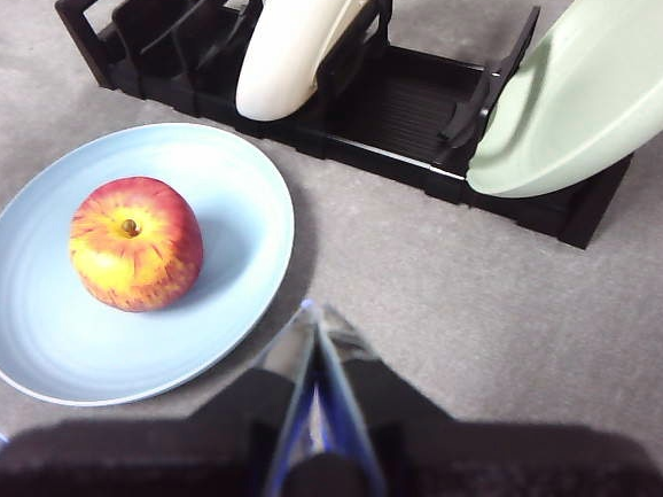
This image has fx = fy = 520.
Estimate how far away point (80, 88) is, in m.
0.452
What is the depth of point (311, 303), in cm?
31.1
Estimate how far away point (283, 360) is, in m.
0.099
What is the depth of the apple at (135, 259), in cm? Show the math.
Physical span ≈ 7.3 cm
Endpoints: (135, 177), (135, 311)
Span in the image = 311 − 177 = 134 px
Depth = focal length × physical span ÷ span in the image = 520 × 7.3 ÷ 134 = 28.3 cm
